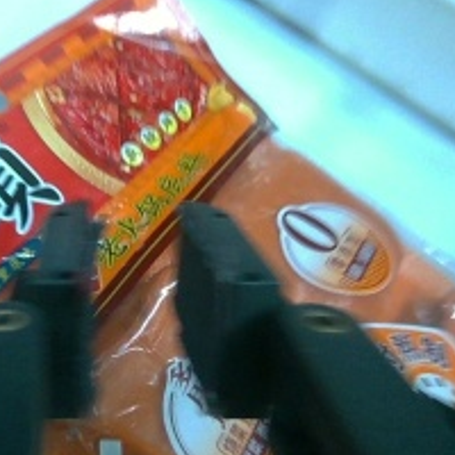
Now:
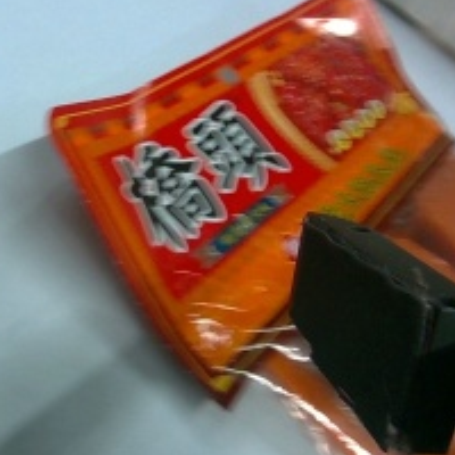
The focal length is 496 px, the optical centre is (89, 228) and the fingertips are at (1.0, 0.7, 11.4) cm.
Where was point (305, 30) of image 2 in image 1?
[97, 33]
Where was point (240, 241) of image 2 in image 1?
out of view
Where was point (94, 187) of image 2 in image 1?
out of view
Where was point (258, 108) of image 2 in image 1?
[31, 134]
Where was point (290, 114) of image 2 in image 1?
[70, 135]
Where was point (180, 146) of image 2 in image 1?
out of view
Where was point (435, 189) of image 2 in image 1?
[233, 196]
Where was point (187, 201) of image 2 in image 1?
out of view
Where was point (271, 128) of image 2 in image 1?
[45, 155]
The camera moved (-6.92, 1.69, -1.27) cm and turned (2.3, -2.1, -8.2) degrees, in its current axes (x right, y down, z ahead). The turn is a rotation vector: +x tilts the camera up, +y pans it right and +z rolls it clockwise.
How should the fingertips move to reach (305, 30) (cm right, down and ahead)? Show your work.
Same point in image 1: (97, 33)
Lens distortion: small
Without the rotation = (97, 33) rotated by (-2.3, 2.1, 8.2) degrees = (141, 60)
Shift in x = 141 − 305 = -164 px
Pixels from centre = 141 − 89 = 52 px
Depth = (focal length × move right − pixels from centre × move ahead) ÷ shift = (496 × (-6.92) − 52 × (-1.27)) ÷ (-164) = (-3432.32 − (-66.04)) ÷ (-164) = -3366.28 ÷ (-164) = 20.5 cm
Right of the camera = (x − centre x) × depth ÷ focal length = (305 − 89) × 20.5 ÷ 496 = 8.9 cm
Down from the camera = (y − centre y) × depth ÷ focal length = (30 − 228) × 20.5 ÷ 496 = -8.2 cm
From the fingertips = (right, down, depth) − fingertips = (8.9, -8.2, 20.5) − (1.0, 0.7, 11.4) = (7.9, -8.9, 9.1) cm
Between the fingers? no
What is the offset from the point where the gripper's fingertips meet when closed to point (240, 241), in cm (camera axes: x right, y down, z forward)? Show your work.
Same point in image 1: out of view, so can't triangulate
Estimated depth ≈ 14.6 cm
Right of the camera = (x − centre x) × depth ÷ focal length = (240 − 89) × 14.6 ÷ 496 = 4.4 cm
Down from the camera = (y − centre y) × depth ÷ focal length = (241 − 228) × 14.6 ÷ 496 = 0.4 cm
From the fingertips = (right, down, depth) − fingertips = (4.4, 0.4, 14.6) − (1.0, 0.7, 11.4) = (3.4, -0.3, 3.2) cm
Between the fingers? no
